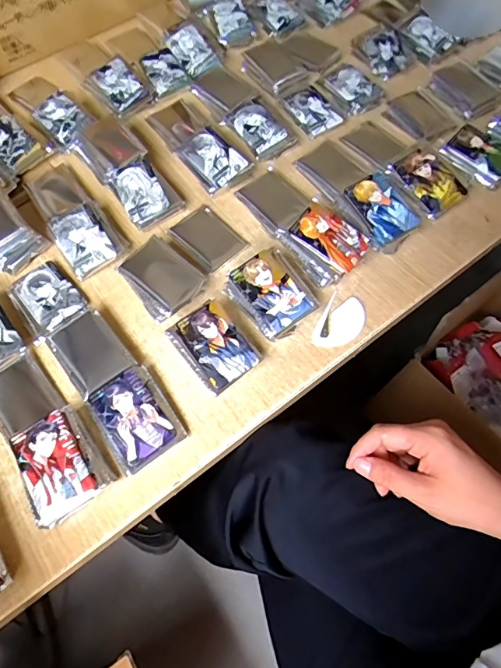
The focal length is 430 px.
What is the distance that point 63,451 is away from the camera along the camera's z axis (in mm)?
397

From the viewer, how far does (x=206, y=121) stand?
633mm

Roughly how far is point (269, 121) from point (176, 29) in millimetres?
247

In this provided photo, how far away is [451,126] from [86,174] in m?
0.562

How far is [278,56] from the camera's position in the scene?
681mm

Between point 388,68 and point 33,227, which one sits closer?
point 33,227

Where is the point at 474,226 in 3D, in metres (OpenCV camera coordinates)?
(0.297, -0.142, 0.577)

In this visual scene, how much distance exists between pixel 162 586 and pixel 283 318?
815mm

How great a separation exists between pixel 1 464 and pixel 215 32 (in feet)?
2.354

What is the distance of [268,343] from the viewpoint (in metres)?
0.476

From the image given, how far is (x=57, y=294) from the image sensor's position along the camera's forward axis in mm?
499

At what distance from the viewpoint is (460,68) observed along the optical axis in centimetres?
79.4

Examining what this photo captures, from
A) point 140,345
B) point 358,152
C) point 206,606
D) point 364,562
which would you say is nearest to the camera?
point 364,562

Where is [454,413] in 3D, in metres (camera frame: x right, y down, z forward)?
(0.388, 0.150, 0.826)

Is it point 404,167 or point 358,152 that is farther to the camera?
point 358,152

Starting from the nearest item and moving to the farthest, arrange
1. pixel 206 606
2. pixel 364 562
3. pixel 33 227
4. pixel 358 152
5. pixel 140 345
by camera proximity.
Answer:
1. pixel 364 562
2. pixel 140 345
3. pixel 33 227
4. pixel 358 152
5. pixel 206 606

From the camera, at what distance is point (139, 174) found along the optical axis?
0.556 metres

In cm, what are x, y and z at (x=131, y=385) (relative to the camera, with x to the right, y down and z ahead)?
(-11.9, 5.2, 43.6)

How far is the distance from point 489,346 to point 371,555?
0.660m

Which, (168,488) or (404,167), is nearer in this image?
(168,488)

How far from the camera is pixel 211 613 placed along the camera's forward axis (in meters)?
0.963

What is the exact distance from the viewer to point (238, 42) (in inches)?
27.97

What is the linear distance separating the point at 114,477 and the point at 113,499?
1.9 centimetres
